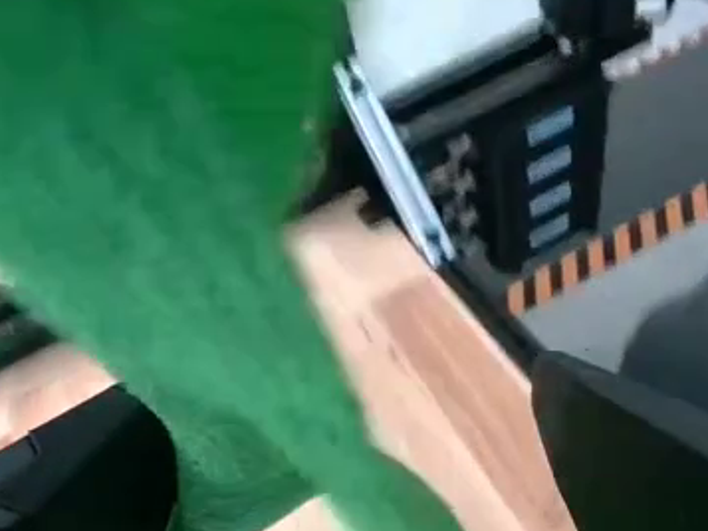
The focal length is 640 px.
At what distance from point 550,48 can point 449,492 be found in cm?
40.4

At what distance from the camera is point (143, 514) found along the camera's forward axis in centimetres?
8.0

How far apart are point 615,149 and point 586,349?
58.9 centimetres

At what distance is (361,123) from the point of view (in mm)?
480

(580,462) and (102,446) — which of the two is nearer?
(102,446)

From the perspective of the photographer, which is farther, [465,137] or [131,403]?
[465,137]

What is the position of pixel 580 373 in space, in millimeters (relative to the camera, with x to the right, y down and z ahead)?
(32, 16, 96)

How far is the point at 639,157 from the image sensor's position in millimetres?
1584

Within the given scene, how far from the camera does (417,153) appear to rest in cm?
52.7

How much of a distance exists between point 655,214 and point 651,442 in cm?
152.5

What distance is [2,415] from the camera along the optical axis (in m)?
0.45

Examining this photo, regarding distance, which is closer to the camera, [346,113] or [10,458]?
[10,458]

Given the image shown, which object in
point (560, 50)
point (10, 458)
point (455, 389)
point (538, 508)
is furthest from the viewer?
point (560, 50)

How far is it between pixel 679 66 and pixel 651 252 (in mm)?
682

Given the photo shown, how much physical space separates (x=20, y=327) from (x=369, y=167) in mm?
306

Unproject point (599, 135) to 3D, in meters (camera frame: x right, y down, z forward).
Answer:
(0.218, -0.116, 0.592)

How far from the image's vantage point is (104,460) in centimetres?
6.8

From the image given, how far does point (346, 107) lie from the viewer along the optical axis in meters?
0.48

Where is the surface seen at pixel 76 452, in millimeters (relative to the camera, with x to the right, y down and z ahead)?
(-30, 20, 67)

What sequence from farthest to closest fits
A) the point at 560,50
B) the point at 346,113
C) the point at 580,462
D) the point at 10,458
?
the point at 560,50, the point at 346,113, the point at 580,462, the point at 10,458

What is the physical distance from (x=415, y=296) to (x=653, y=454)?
1.217 ft

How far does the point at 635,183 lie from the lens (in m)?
1.53

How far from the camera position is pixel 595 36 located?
55.9 cm
